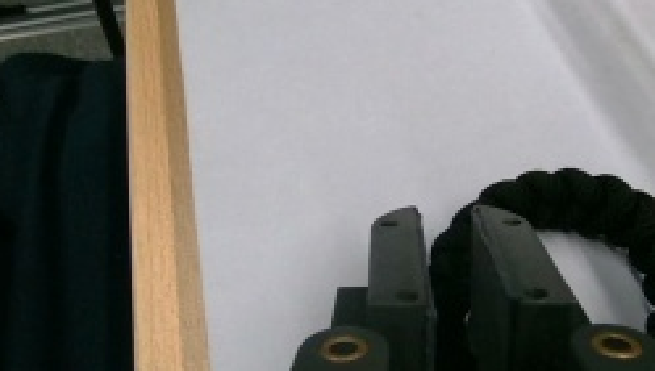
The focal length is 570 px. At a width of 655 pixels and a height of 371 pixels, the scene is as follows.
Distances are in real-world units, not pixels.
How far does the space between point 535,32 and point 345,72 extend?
53mm

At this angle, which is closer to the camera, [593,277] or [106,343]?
[593,277]

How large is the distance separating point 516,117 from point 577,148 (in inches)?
0.65

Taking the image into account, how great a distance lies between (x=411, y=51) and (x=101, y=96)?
0.15 meters

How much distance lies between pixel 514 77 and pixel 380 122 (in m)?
0.04

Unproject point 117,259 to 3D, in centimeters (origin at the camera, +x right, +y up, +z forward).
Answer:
(-7.0, -2.5, 20.2)

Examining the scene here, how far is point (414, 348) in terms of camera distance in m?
0.07

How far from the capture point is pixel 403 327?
0.07 meters

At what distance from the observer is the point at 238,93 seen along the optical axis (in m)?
0.15

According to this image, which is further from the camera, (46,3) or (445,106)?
(46,3)

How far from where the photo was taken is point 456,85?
0.473 feet

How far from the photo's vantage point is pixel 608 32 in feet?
0.49

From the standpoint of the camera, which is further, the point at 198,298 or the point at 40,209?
the point at 40,209

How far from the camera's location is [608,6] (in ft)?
0.52

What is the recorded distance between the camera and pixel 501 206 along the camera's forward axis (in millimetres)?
97

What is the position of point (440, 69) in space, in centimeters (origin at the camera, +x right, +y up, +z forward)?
(3.0, 3.0, 14.8)

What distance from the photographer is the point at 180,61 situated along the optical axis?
0.16 metres
